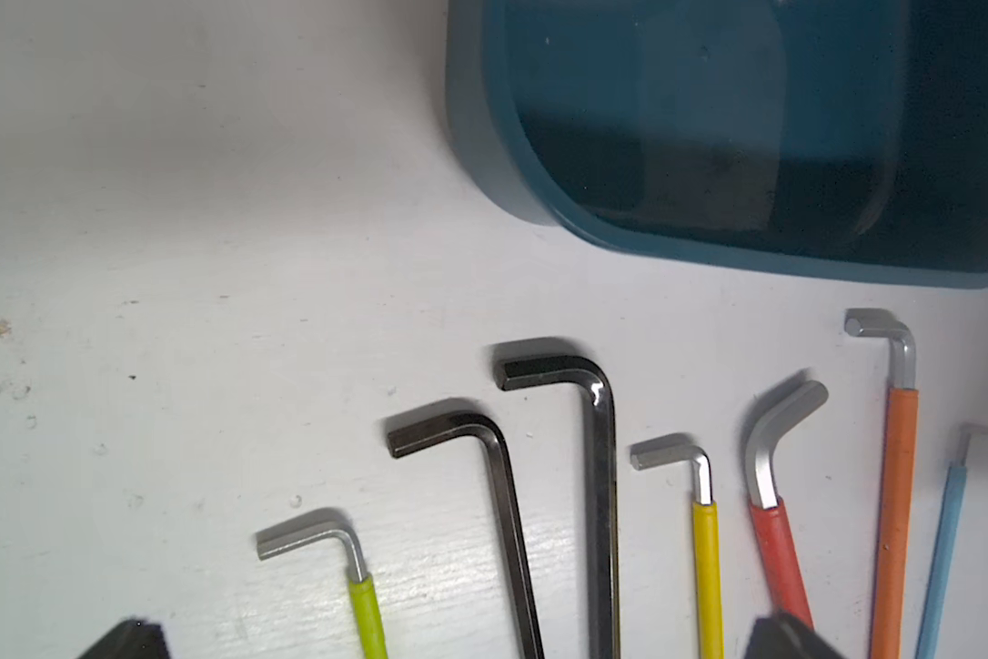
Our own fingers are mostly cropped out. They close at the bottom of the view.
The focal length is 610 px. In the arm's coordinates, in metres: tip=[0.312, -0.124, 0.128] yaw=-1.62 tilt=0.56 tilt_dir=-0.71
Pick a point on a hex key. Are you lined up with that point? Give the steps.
Hex key: at (449, 425)
Where the gripper would land: (334, 445)
Gap right in the image ~ 0.039 m
Gap up in the image ~ 0.005 m
Image right, in the arm's axes = (cos(yaw), sin(yaw)) = (cos(-1.62), sin(-1.62)) = (-0.049, -0.999)
Image up, in the arm's axes = (-sin(yaw), cos(yaw)) = (0.999, -0.049)
Move = gap right * image right + gap up * image up = 0.039 * (-0.049, -0.999) + 0.005 * (0.999, -0.049) = (0.003, -0.039) m
New position = tip + move = (0.312, -0.124) + (0.003, -0.039) = (0.315, -0.163) m
Length of the move = sqrt(0.003**2 + (-0.039)**2) = 0.039 m
Lined up (within 0.02 m)? 0.039 >= 0.02, so no
